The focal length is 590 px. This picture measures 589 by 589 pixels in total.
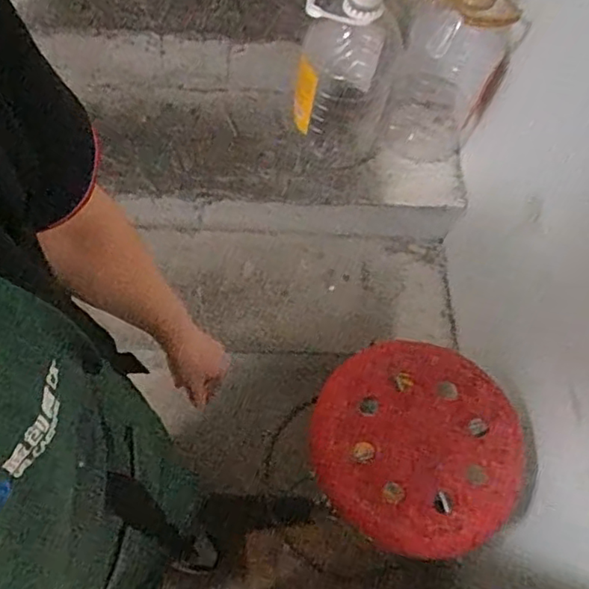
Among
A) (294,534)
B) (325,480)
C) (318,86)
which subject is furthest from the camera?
(294,534)

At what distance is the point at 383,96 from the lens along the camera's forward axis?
1038 millimetres

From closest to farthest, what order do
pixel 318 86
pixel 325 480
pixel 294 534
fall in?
pixel 325 480
pixel 318 86
pixel 294 534

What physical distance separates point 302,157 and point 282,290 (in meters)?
0.259

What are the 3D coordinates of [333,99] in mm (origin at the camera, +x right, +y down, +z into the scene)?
(63, -322, 999)

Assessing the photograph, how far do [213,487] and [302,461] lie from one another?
7.57 inches

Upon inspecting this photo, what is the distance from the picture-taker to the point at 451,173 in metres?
1.164

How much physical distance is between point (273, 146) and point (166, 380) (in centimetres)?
51.4

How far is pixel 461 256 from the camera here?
49.09 inches

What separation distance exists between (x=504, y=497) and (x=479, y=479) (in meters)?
0.036

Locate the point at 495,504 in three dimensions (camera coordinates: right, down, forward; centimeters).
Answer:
(25.1, 26.4, 76.7)

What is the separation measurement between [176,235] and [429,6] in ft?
2.047

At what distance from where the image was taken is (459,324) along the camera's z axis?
1224 mm

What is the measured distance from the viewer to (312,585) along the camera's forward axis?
1118 mm

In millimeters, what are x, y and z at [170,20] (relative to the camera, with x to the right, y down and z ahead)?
(-223, -489, 1055)

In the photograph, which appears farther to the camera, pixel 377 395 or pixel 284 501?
pixel 284 501

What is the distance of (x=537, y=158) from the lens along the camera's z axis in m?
1.216

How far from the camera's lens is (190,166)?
3.616 ft

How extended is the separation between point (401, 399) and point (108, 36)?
819 mm

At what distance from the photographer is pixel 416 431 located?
79.7cm

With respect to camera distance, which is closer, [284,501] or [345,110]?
[345,110]

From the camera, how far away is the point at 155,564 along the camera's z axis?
3.884 ft

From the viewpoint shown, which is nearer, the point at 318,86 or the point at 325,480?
the point at 325,480
